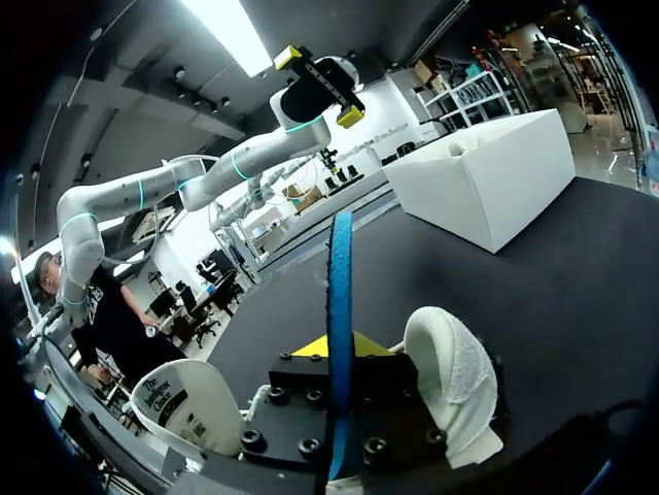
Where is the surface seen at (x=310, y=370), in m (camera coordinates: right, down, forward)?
(-0.013, 0.045, 0.074)

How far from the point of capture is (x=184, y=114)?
1857 millimetres

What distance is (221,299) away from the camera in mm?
1686

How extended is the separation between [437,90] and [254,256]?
4370 millimetres

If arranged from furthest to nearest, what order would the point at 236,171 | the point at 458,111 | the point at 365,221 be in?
the point at 458,111
the point at 365,221
the point at 236,171

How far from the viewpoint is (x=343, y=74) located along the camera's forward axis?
0.754 feet

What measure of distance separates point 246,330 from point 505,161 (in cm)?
63.9

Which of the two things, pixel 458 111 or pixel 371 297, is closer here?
pixel 371 297

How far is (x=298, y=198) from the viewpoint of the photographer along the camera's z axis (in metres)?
4.113

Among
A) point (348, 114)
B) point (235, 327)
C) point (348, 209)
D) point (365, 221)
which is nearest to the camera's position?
point (348, 114)

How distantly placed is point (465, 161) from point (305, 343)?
0.343 metres

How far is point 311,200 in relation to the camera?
13.931 ft

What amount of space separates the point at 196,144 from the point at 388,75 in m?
4.510

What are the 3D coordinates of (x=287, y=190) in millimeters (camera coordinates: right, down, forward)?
(-1151, -1284, 4140)

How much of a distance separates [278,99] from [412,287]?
0.447 m

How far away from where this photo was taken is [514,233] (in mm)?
237

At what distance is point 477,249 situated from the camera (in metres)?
0.279

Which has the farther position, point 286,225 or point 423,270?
point 286,225

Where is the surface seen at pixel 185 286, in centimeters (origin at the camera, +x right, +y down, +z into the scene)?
(-275.4, 55.8, 298.7)

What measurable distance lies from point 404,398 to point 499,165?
0.894 ft

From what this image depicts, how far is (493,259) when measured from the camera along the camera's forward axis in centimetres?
23.9

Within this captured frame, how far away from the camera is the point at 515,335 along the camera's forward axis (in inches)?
5.57
